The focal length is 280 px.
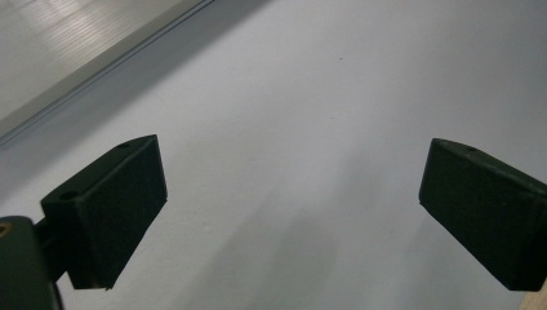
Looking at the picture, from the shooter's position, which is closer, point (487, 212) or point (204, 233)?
point (487, 212)

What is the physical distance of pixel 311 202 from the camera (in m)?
0.14

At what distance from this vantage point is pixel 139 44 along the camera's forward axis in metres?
0.21

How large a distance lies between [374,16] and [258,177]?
0.16 m

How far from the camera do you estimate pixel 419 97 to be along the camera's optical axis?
0.560 feet

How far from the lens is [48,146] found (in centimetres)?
17.6

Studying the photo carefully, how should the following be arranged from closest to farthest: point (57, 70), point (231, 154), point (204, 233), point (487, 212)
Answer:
point (487, 212), point (204, 233), point (231, 154), point (57, 70)

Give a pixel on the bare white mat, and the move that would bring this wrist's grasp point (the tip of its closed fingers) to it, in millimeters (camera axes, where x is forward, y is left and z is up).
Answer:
(310, 97), offset (66, -13, 39)

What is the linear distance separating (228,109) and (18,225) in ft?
0.42

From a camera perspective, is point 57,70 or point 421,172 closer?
point 421,172

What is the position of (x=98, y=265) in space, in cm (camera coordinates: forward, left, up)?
(6.6, 4.2, -2.6)

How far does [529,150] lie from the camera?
0.480 feet

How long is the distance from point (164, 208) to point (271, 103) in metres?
0.09

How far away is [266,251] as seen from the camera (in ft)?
0.43

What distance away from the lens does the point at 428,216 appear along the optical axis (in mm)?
133

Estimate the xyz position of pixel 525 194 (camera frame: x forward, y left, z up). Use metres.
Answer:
(0.060, -0.055, -0.009)

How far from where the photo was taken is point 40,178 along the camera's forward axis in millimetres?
164

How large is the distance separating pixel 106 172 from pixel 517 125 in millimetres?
198
